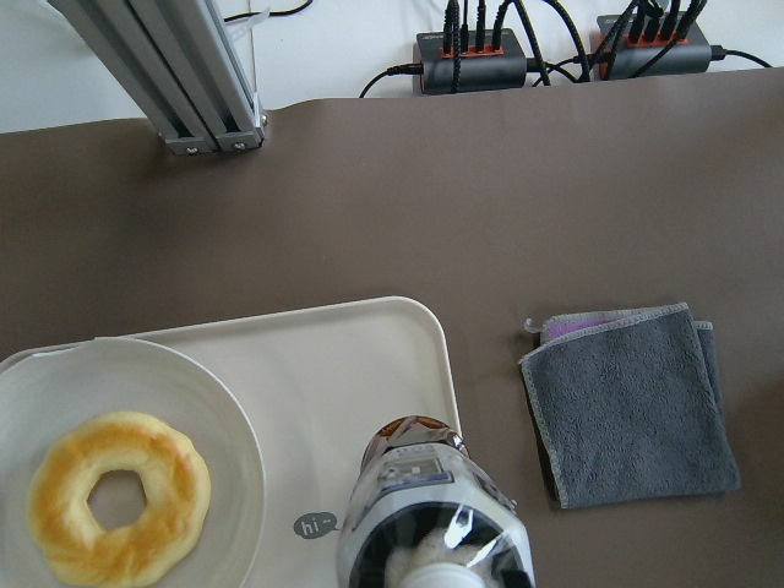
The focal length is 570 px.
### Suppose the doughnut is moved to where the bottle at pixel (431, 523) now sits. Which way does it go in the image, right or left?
right

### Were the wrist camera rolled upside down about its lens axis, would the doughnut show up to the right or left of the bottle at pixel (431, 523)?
right

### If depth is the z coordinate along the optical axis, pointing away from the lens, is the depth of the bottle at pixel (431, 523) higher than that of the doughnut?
no

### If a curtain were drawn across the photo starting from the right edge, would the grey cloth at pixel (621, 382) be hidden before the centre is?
yes

